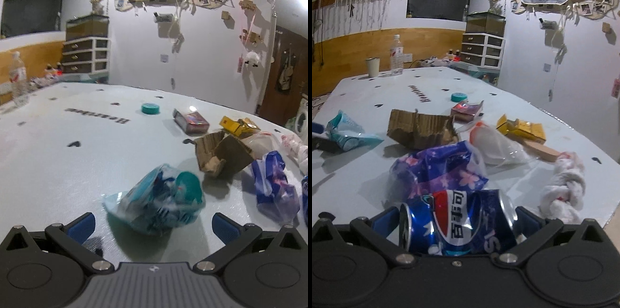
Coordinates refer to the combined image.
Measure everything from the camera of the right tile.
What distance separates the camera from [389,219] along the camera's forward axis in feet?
0.339

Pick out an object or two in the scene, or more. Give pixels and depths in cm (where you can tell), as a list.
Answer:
- knotted white rag [563, 187]: 18.0 cm
- clear bag [495, 147]
- crushed can [456, 223]: 10.7 cm
- teal lid [459, 97]
- red packet [466, 110]: 38.7 cm
- table [364, 99]: 48.8 cm

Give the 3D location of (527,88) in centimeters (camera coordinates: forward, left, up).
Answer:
(119.4, -46.2, 48.7)

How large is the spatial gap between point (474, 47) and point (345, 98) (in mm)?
1148

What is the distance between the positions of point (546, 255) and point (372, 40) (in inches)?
71.78

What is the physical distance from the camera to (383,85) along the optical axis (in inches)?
25.33

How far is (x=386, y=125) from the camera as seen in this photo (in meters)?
0.347

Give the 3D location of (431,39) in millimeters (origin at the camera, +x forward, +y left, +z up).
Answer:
(1470, 323, 1146)

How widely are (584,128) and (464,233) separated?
3.454 ft

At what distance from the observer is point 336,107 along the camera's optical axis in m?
0.436

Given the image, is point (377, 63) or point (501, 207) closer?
point (501, 207)

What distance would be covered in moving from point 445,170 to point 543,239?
0.498ft

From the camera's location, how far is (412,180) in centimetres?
17.3

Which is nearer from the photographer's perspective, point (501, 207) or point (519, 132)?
point (501, 207)

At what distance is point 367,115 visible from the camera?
386 millimetres

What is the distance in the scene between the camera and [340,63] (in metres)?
1.167

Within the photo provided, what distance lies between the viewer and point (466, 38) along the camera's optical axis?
1320 millimetres

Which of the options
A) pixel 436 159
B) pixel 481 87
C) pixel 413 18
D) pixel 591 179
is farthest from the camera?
pixel 413 18
